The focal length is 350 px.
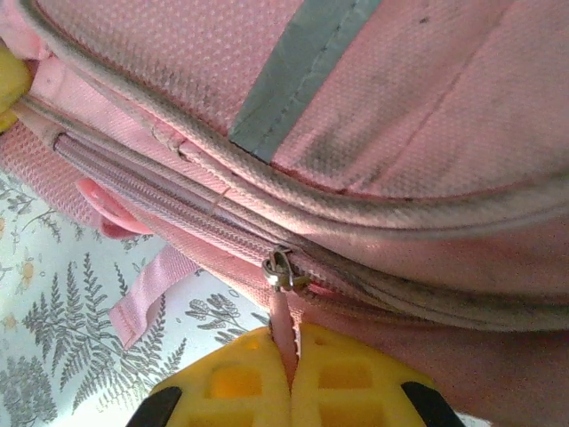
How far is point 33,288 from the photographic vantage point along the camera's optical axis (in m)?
0.250

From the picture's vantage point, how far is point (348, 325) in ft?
0.287

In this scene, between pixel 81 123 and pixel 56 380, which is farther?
pixel 56 380

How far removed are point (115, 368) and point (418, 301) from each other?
19.6cm

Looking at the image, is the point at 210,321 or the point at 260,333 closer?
the point at 260,333

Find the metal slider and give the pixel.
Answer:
[281,267]

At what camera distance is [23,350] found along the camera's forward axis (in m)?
0.250

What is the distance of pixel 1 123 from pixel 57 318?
14.1 cm

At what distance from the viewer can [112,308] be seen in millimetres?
208

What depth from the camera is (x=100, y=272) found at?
0.217 metres

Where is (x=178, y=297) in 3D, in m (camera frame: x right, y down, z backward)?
(-0.058, 0.045, -0.185)

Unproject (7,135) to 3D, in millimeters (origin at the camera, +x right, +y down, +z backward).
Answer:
(-134, -37, -164)

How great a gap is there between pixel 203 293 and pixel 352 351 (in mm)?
119

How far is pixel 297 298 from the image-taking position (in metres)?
0.092

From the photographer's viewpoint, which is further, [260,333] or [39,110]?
[39,110]

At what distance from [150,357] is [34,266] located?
0.432 ft

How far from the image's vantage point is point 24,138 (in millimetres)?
159

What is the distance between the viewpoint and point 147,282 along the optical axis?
190 mm
